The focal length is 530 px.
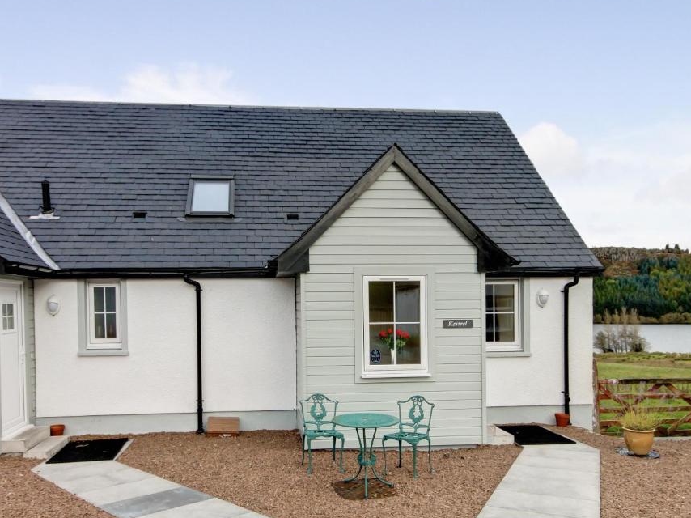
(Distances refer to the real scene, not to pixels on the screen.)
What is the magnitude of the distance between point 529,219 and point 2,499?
10.6 m

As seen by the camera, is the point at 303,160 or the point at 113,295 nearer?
the point at 113,295

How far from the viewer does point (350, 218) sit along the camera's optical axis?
880cm

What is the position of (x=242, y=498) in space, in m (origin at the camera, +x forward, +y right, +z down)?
(6.52, -1.26, 2.91)

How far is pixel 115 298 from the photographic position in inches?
396

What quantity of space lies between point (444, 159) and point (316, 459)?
314 inches

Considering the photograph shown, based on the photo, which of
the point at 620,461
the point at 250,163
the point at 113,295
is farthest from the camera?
the point at 250,163

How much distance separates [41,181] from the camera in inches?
435

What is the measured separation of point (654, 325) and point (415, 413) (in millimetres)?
17282

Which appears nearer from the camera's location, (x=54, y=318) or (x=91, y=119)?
(x=54, y=318)

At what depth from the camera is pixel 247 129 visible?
1341cm

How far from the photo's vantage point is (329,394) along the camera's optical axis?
8.70 m

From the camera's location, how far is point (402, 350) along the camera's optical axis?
29.7 ft

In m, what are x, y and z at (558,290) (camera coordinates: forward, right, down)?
(11.01, 4.37, 0.64)

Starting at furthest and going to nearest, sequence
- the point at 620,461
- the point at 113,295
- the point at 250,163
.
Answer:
the point at 250,163
the point at 113,295
the point at 620,461

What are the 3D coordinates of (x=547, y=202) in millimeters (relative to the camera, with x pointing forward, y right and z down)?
(12469, 4705, -1314)

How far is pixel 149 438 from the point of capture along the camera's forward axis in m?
9.63

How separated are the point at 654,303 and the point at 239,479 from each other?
19.4m

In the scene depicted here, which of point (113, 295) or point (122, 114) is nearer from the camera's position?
point (113, 295)

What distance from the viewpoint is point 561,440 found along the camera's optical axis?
372 inches

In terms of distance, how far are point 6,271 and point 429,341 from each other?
6640mm

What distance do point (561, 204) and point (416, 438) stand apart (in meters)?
7.75

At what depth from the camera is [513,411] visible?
1084 cm
